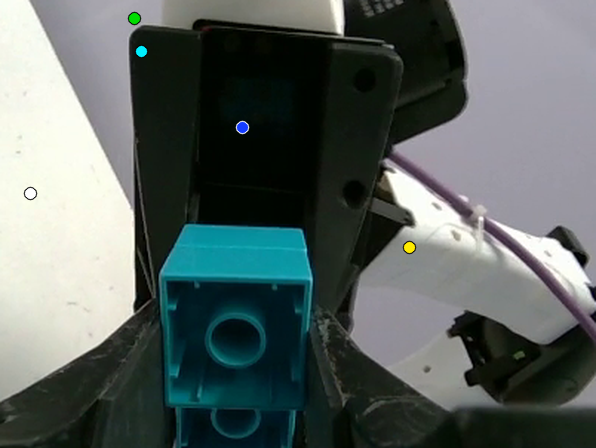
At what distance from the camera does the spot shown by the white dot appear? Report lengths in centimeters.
Approx. 56.2 cm
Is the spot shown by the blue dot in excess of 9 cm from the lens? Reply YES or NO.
YES
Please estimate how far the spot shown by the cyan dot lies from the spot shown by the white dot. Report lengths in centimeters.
Approx. 45.0 cm
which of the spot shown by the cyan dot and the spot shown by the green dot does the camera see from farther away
The spot shown by the green dot
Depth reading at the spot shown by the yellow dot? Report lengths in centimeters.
Approx. 34.1 cm
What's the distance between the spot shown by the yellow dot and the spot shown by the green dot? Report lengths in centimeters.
Approx. 59.9 cm
